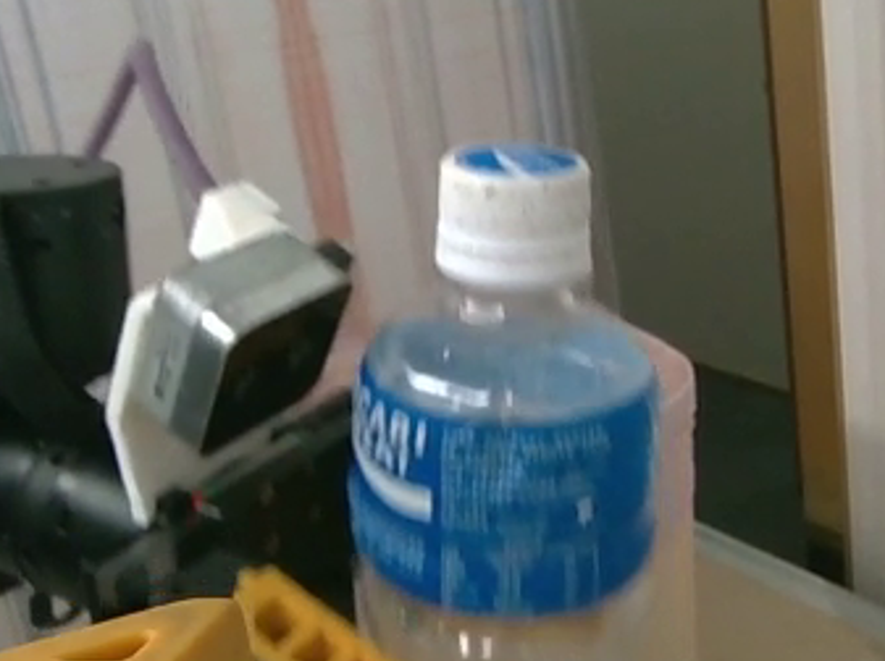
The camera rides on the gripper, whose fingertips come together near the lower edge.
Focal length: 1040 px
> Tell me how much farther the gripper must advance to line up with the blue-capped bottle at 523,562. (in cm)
The blue-capped bottle at 523,562 lies ahead of the gripper tips, along the gripper axis, by 8.8 centimetres.
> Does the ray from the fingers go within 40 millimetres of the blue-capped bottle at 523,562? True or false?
False.
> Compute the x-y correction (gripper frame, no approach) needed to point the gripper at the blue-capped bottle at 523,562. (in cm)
The alignment correction needed for the blue-capped bottle at 523,562 in the end effector's frame is 1.3 centimetres left and 7.1 centimetres down.
